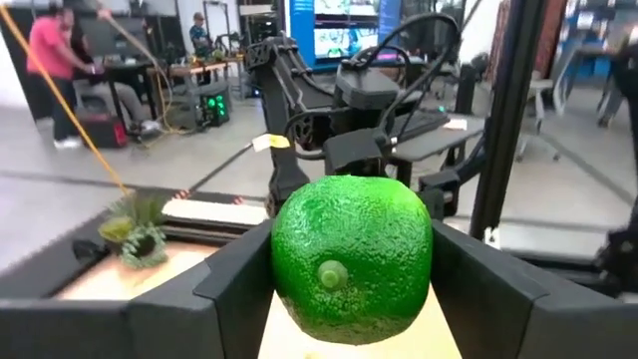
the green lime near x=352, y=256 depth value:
8.4 centimeters
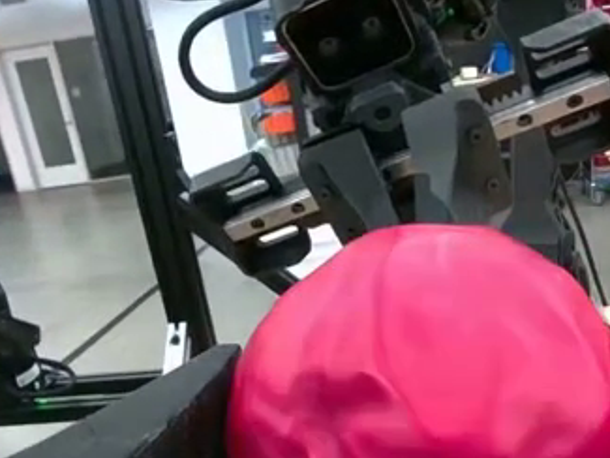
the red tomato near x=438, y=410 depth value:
7.3 centimeters
